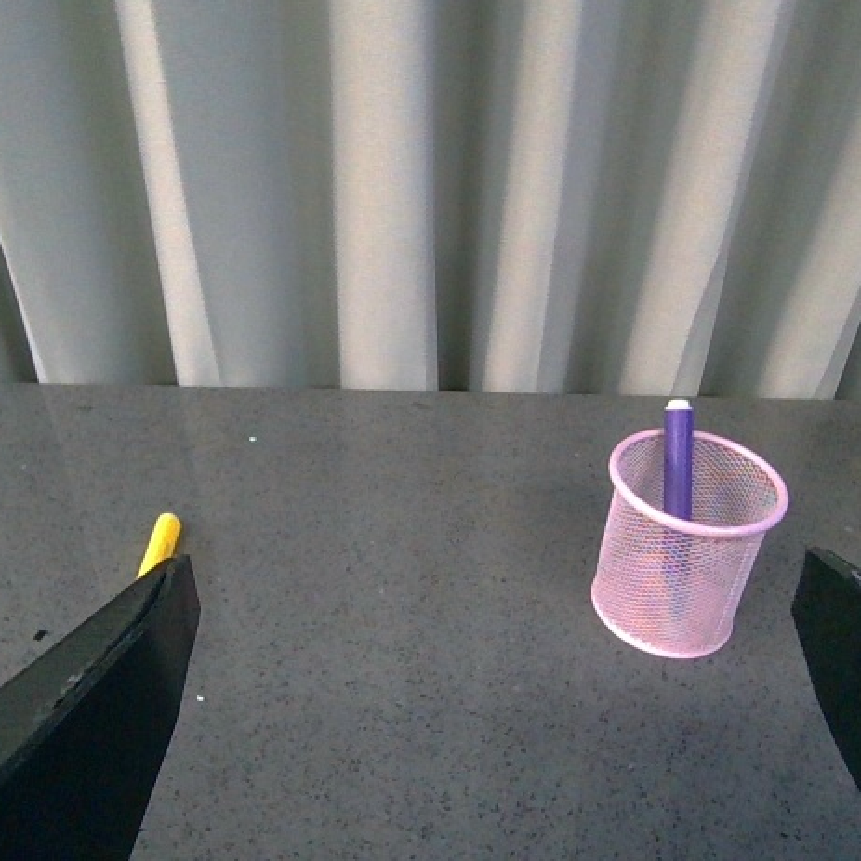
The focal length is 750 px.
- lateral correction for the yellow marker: left
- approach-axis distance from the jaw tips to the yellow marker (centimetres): 29.1
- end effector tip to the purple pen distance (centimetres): 33.4
